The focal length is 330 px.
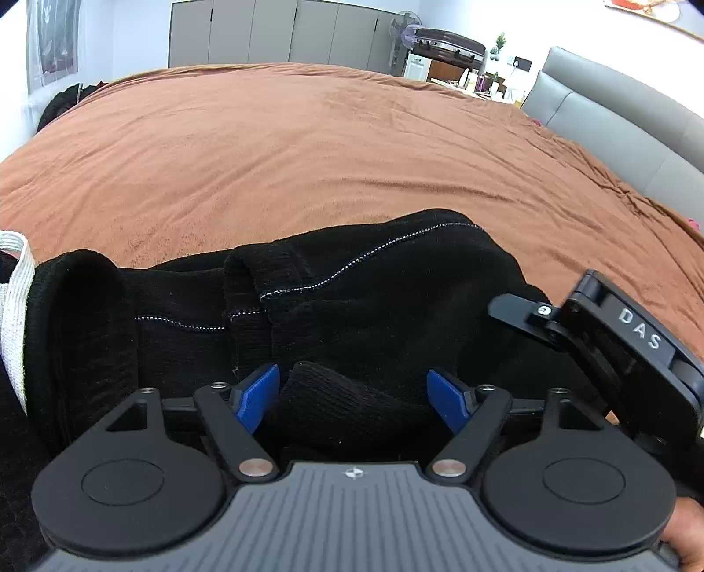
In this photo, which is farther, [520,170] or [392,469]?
[520,170]

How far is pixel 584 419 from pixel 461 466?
4.3 centimetres

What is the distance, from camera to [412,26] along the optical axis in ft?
6.860

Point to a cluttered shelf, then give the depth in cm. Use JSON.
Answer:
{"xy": [448, 48], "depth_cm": 166.6}

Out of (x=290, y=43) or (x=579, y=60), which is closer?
(x=579, y=60)

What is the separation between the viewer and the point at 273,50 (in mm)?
2369

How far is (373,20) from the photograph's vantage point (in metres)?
2.346

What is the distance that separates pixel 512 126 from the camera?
957mm

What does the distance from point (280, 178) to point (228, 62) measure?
3002 mm

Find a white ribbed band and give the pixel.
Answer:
[13,281]

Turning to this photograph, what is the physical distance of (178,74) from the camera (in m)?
0.767

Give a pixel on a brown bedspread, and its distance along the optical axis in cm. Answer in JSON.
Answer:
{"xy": [307, 145], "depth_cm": 44.3}

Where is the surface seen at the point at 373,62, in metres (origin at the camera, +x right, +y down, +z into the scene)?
(0.206, -2.262, 2.653)

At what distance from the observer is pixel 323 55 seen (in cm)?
251.5

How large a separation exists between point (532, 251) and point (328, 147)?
0.316m

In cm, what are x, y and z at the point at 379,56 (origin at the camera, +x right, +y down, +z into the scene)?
(25.8, -232.3, 261.7)

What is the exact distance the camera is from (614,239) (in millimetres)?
467

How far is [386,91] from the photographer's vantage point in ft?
2.873

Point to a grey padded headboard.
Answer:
(616,123)

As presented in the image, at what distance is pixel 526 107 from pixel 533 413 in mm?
1758

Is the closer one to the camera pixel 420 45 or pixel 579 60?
pixel 579 60
